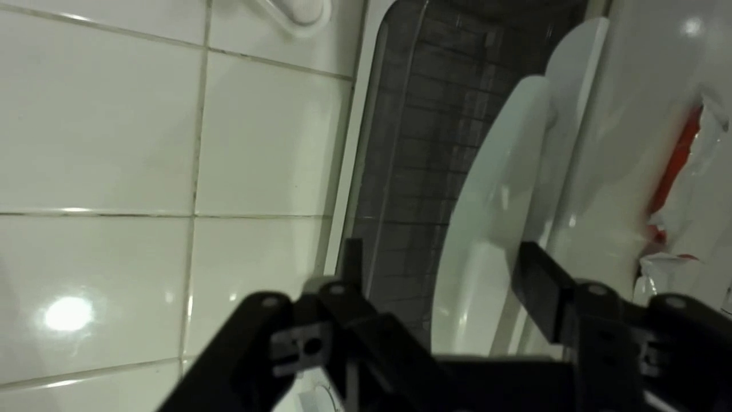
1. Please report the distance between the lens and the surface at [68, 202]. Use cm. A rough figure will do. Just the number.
26
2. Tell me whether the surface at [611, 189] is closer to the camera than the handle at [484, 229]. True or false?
false
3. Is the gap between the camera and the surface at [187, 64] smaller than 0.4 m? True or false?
true
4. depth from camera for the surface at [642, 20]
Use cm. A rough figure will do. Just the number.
16
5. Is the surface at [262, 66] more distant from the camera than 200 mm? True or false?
true
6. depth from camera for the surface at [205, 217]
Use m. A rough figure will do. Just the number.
0.30
